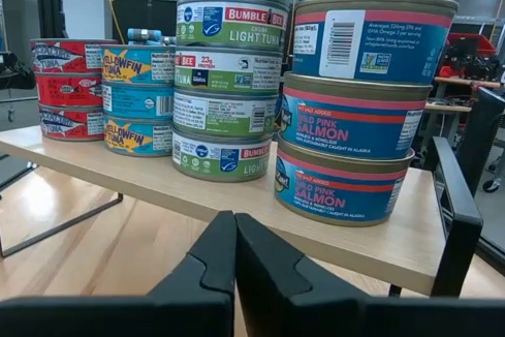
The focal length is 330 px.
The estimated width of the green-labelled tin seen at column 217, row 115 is 3 centimetres.
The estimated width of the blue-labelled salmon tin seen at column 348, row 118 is 4 centimetres.
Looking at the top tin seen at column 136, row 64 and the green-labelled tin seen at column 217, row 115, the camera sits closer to the green-labelled tin.
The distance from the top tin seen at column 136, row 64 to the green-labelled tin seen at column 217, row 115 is 9 centimetres.
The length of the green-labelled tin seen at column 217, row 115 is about 8 centimetres.
